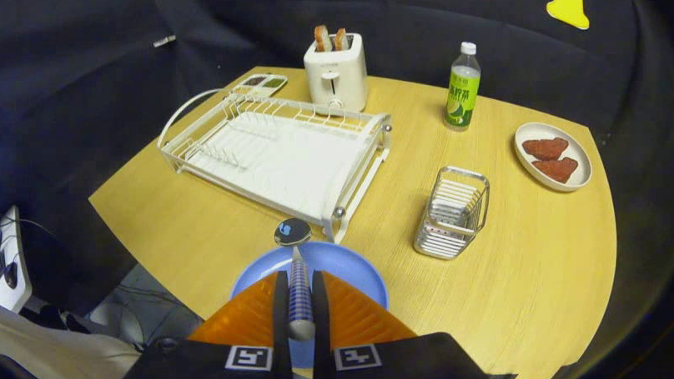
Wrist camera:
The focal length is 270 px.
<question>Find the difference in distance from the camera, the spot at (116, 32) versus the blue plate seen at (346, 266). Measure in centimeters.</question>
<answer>It's 22 cm farther away.</answer>
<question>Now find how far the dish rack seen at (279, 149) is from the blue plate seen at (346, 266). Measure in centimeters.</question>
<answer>approx 30 cm</answer>
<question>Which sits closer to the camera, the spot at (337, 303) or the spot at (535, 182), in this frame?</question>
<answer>The spot at (337, 303) is closer.</answer>
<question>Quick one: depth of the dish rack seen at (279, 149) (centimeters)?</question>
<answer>It's 52 cm away.</answer>
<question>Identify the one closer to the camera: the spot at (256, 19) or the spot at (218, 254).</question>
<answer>The spot at (218, 254) sits closer.</answer>
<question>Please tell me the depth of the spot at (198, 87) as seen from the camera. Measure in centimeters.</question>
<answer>Roughly 98 cm from the viewpoint.</answer>
